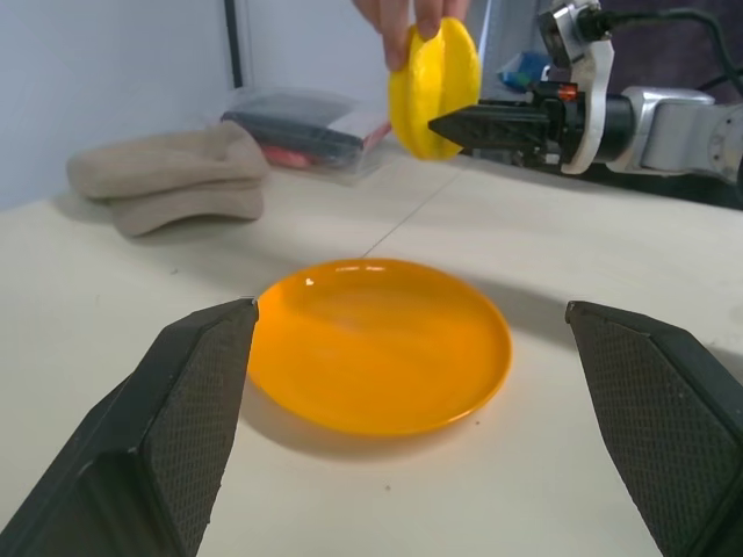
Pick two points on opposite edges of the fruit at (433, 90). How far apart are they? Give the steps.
True span ≈ 8.3 cm
Edges: (428, 159), (438, 30)
Apparent span = √((438 − 428)² + (159 − 30)²) = 129 px
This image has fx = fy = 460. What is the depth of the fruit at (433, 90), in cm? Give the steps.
Depth = focal length × true span ÷ apparent span = 460 × 8.3 ÷ 129 = 29.6 cm
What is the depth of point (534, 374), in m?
0.33
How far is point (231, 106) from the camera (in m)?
0.67
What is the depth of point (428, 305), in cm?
38.9
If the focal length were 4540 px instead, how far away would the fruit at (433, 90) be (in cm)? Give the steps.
Depth = focal length × true span ÷ apparent span = 4540 × 8.3 ÷ 129 = 292.1 cm
